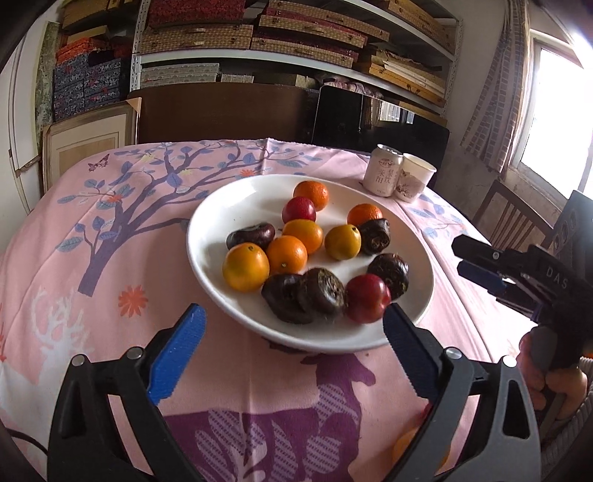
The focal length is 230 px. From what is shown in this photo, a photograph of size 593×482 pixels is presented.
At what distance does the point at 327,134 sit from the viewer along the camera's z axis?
40.56 inches

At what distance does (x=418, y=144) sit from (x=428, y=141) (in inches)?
3.83

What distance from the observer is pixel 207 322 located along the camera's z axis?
0.164 metres

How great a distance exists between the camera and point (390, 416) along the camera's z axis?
124mm

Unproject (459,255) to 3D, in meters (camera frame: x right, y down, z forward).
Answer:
(0.125, 0.009, 0.139)

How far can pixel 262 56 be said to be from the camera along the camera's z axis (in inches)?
31.42

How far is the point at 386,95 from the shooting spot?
3.716 ft

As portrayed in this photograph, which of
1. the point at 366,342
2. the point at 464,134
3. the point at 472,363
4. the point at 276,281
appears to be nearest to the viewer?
the point at 472,363

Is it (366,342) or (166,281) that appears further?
(166,281)

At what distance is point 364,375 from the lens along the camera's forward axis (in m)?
0.151

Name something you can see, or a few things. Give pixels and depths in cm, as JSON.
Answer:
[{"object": "white plate", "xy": [222, 208], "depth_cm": 24.8}, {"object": "pink-clothed desk", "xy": [111, 241], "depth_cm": 20.1}]

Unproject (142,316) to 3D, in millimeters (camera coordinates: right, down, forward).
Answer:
(-124, 59, 151)

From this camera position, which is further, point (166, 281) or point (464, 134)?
point (464, 134)

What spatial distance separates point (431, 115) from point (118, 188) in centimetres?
163.7

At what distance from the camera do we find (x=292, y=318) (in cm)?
15.8

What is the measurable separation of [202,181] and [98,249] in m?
0.198

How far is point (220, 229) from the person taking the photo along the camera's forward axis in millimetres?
233
